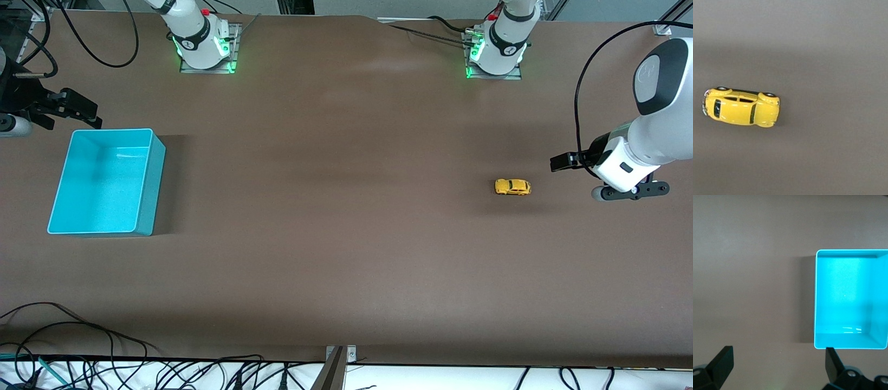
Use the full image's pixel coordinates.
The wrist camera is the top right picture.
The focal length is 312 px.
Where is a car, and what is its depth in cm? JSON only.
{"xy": [740, 106], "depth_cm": 42.1}
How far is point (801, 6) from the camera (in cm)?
41.1
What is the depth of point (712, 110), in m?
0.43
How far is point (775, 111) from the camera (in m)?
0.44
